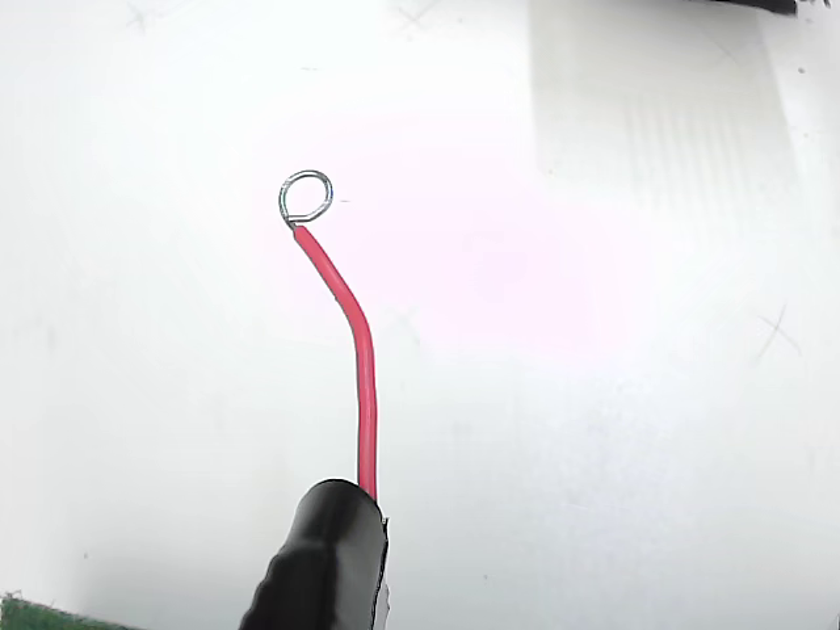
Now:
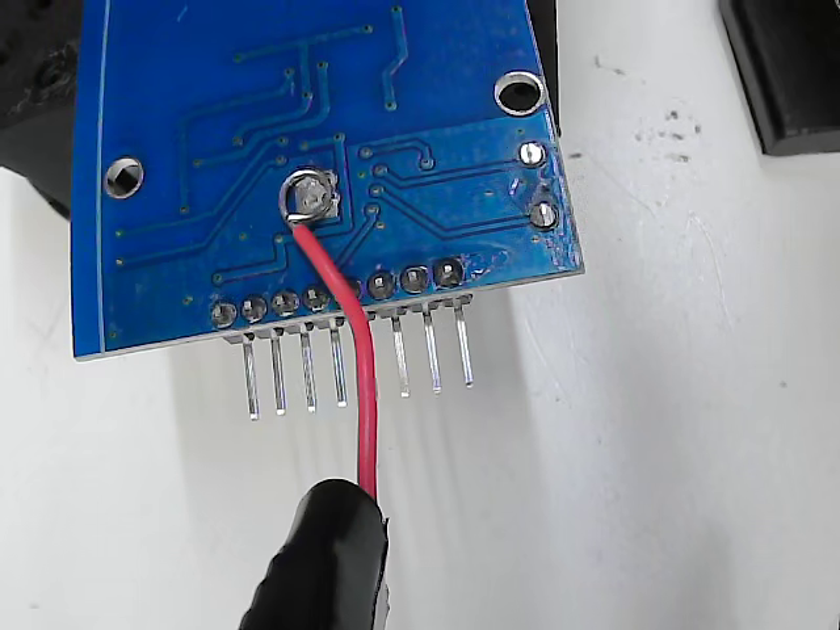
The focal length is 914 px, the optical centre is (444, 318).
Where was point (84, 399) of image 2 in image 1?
[449, 62]
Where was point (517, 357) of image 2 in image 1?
[781, 110]
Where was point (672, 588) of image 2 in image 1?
out of view
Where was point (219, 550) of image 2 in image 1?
[559, 173]
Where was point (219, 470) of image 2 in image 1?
[567, 123]
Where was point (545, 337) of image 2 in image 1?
[798, 105]
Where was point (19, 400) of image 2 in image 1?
[379, 54]
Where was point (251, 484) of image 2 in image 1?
[593, 136]
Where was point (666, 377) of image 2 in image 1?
out of view
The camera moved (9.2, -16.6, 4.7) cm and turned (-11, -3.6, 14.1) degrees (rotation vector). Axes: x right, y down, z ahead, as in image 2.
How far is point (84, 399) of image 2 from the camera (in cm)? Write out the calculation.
In image 1: (449, 62)
Lens distortion: too large to triangulate
Depth by eye ≈ 23.3 cm
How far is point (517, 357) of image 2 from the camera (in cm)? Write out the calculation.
In image 1: (781, 110)
Lens distortion: too large to triangulate
Depth by eye ≈ 21.8 cm
